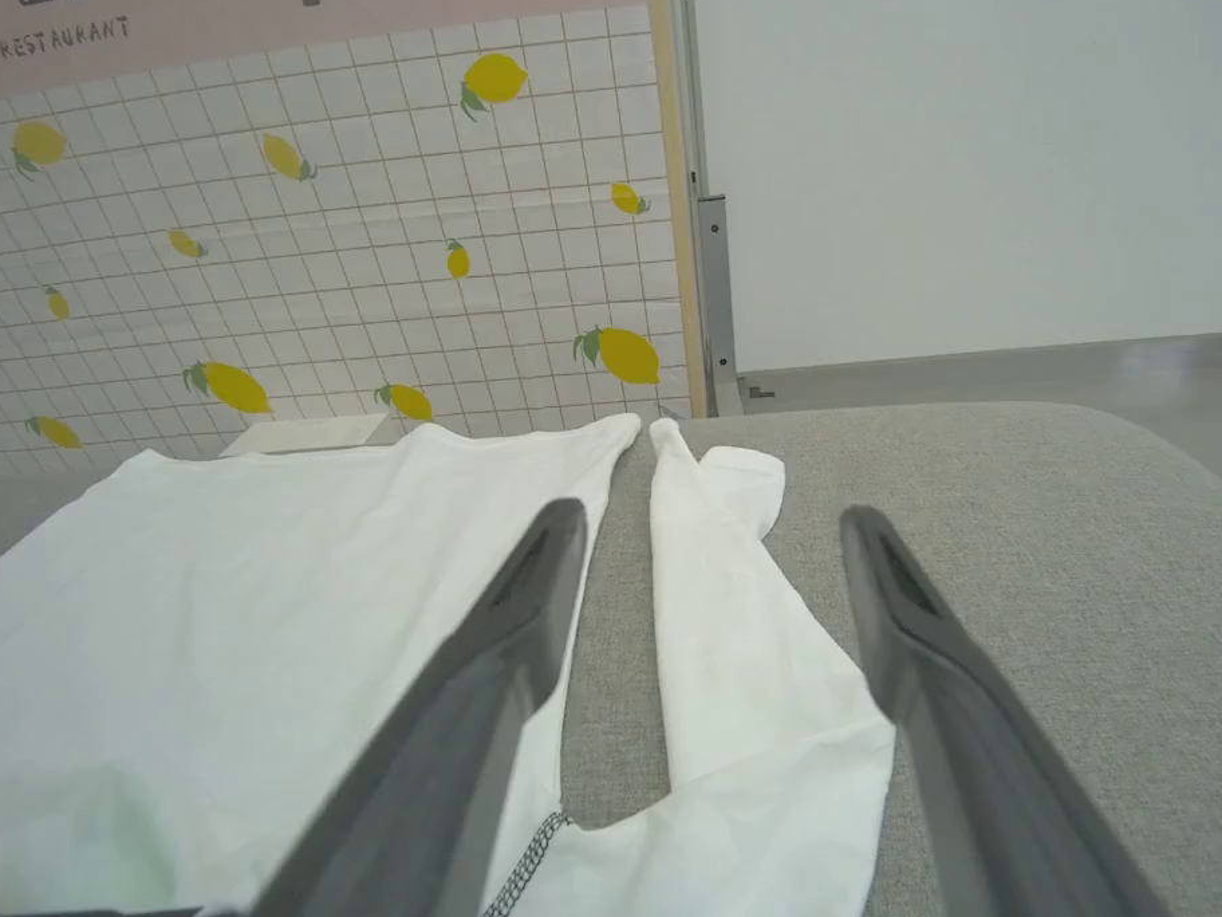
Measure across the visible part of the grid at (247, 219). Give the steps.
Real size: about 44.6 cm
Endpoints: (230, 59), (266, 392)
Apparent size = sqrt((266 - 230)^2 + (392 - 59)^2) = 335 px
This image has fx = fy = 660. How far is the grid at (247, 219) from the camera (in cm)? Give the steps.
Distance from the camera = focal length * real size / apparent size = 660 * 44.6 / 335 = 87.9 cm
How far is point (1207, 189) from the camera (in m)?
0.981
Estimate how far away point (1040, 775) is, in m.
0.064
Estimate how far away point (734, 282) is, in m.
1.066
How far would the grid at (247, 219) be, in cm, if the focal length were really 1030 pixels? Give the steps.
Distance from the camera = focal length * real size / apparent size = 1030 * 44.6 / 335 = 137.1 cm
